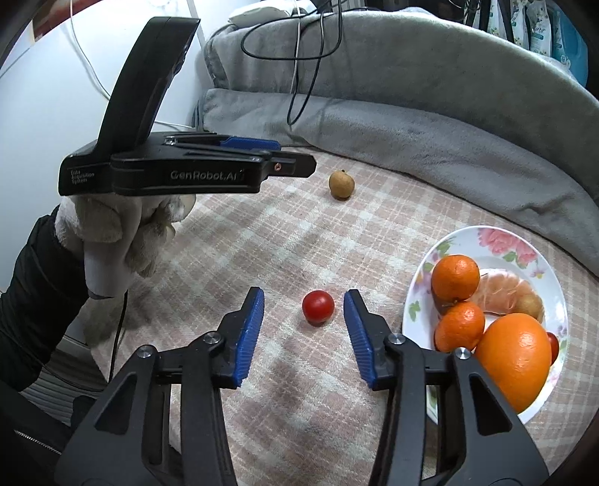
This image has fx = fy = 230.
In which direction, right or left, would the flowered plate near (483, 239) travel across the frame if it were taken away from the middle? right
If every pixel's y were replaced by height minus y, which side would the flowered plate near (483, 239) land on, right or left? right
